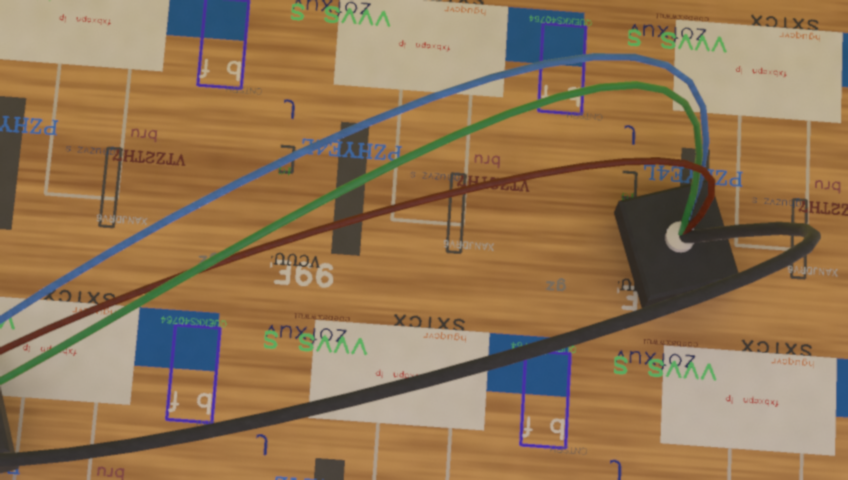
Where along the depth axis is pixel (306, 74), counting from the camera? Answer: Maybe 5 ft.
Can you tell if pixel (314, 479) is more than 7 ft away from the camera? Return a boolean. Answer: False
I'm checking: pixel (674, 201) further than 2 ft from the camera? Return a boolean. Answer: True
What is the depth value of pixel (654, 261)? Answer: It's about 5 ft away.
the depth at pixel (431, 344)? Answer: Depth: 5 ft.
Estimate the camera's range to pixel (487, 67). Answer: Somewhere near 5 ft.
